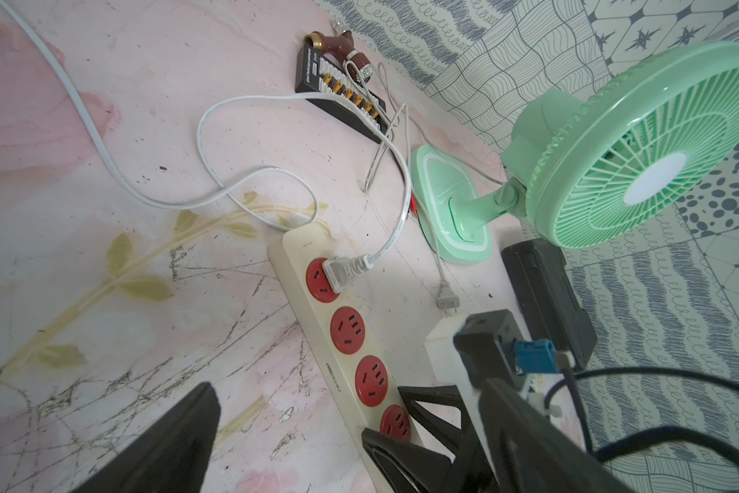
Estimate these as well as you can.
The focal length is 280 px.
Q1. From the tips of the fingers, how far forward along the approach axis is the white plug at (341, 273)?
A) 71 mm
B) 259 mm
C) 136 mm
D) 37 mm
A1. C)

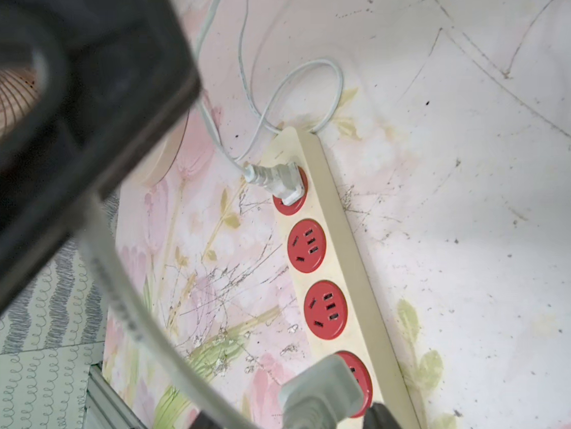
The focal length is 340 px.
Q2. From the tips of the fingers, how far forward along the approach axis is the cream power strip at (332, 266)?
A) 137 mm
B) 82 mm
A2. A)

